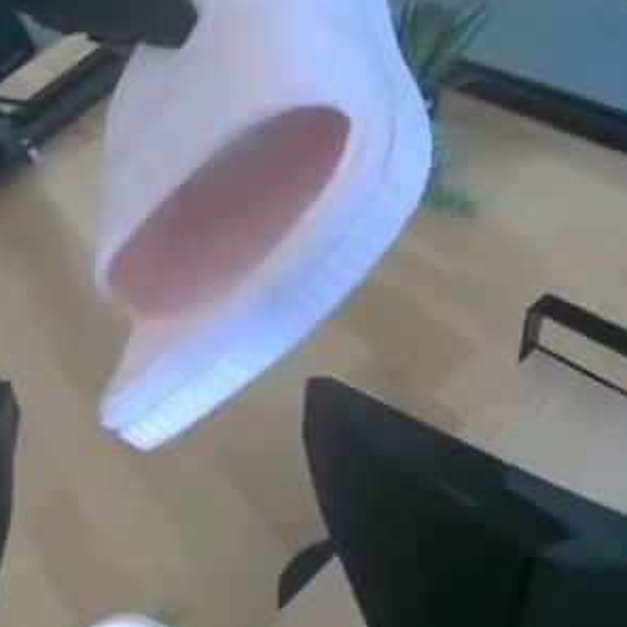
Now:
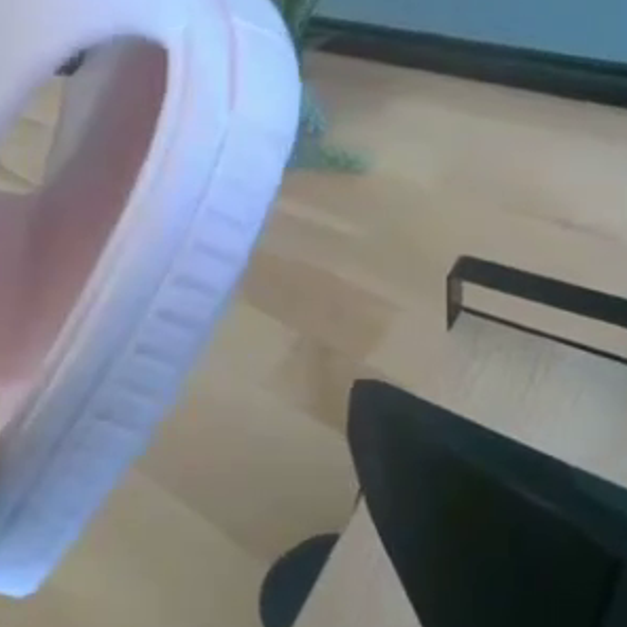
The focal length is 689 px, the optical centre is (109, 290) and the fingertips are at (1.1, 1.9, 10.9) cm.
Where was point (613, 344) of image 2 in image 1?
out of view
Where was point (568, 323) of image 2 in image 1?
out of view
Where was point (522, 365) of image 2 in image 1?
[583, 410]
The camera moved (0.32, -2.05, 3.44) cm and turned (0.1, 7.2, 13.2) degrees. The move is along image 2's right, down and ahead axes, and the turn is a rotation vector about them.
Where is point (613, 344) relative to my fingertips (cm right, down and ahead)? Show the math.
Same point in image 1: out of view, so can't triangulate
Estimated depth ≈ 22.8 cm
Right of the camera ≈ 16.9 cm
Down from the camera ≈ 1.8 cm
Offset = (right, down, depth) - fingertips = (16.9, 1.8, 22.8) - (1.1, 1.9, 10.9) = (15.8, -0.1, 11.9) cm
Would closing now pinch that exact spot? no
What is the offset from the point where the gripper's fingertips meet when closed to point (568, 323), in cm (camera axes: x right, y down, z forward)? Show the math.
Same point in image 1: out of view, so can't triangulate
Estimated depth ≈ 23.2 cm
Right of the camera ≈ 15.7 cm
Down from the camera ≈ 1.1 cm
Offset = (right, down, depth) - fingertips = (15.7, 1.1, 23.2) - (1.1, 1.9, 10.9) = (14.6, -0.8, 12.3) cm
Would closing now pinch that exact spot? no
